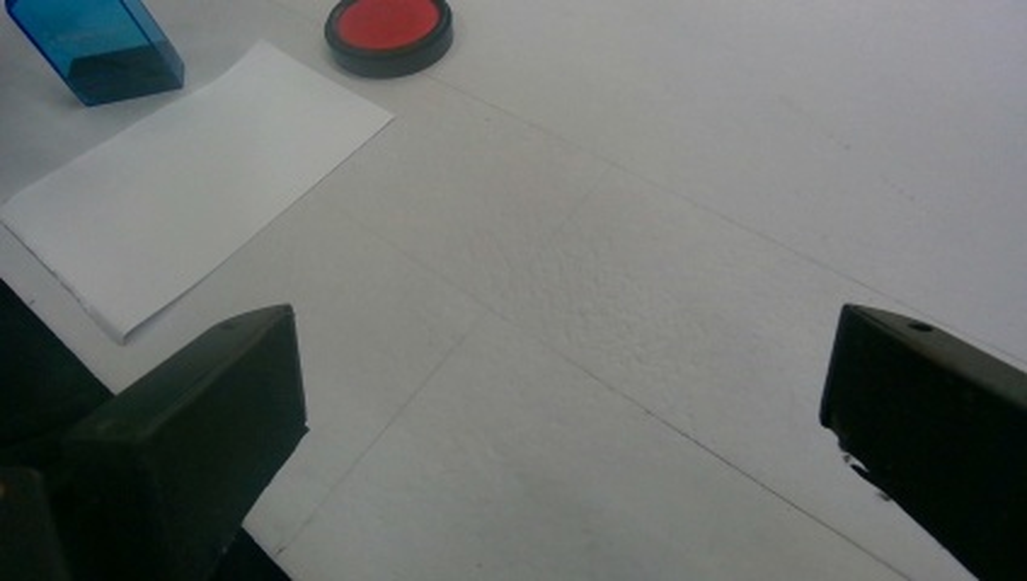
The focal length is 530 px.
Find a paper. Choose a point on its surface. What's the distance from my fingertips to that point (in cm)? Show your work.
Where the fingertips would meet: pixel (554, 320), depth ≈ 11.2 cm
Paper: pixel (134, 221), depth ≈ 23.1 cm
Forward = object depth − fingertip depth = 23.1 − 11.2 = 11.9 cm
Right of the fingertips ≈ -17.6 cm
Down from the fingertips ≈ -3.7 cm
Total distance = √(forward² + right² + down²) = √(11.9² + (-17.6)² + (-3.7)²) = 21.6 cm
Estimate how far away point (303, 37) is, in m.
0.296
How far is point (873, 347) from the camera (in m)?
0.078
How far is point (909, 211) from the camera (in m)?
0.218
